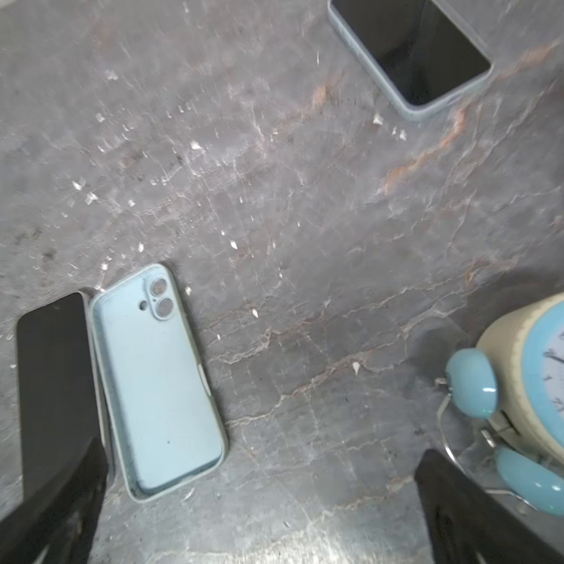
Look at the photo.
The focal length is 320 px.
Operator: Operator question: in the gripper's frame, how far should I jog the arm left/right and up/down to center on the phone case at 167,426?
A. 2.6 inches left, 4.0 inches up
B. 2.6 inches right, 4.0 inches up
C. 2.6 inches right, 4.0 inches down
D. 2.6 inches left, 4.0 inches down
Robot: D.
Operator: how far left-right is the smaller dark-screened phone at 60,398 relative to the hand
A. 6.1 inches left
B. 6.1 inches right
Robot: A.
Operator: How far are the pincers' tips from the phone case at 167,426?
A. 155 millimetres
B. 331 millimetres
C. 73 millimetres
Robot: A.
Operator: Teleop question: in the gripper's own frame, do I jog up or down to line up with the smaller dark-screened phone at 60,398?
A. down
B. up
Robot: A.
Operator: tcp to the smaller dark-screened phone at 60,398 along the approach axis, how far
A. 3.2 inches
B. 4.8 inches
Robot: B.
